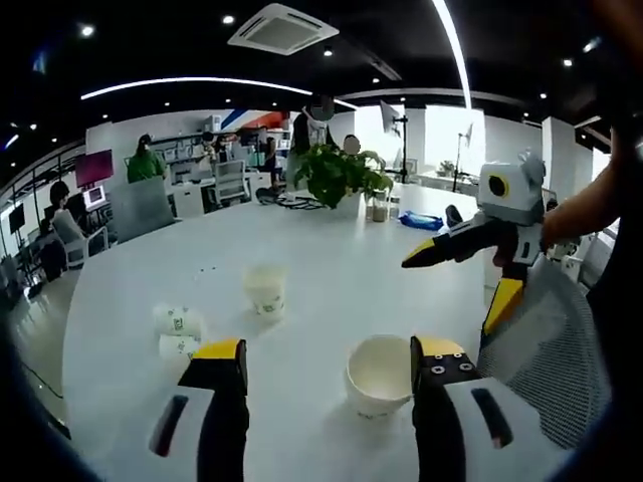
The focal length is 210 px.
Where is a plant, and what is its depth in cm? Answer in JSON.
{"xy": [336, 173], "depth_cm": 72.9}
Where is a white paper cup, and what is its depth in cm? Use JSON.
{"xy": [264, 281], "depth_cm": 31.7}
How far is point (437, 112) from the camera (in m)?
4.376
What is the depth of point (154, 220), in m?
1.072
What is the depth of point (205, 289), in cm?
41.1
